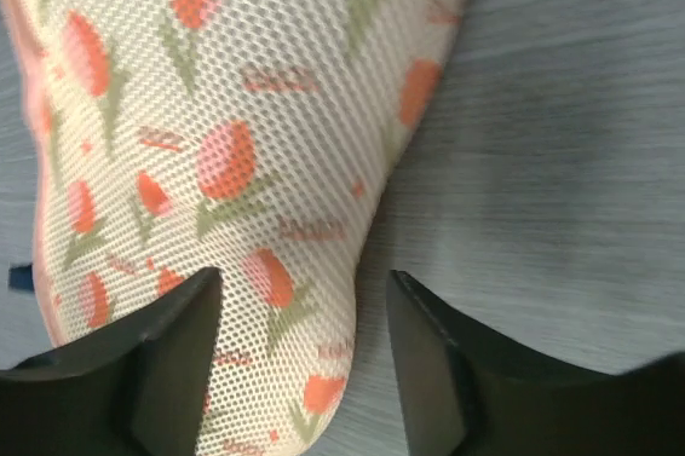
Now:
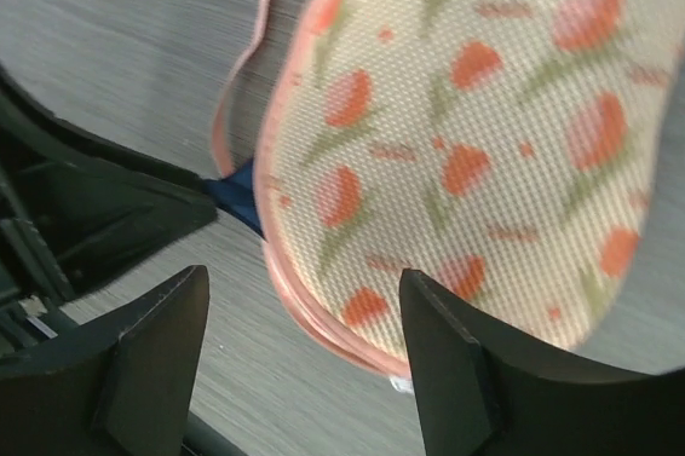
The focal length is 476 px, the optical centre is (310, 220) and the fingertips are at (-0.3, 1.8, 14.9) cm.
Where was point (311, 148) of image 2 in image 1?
[66, 249]
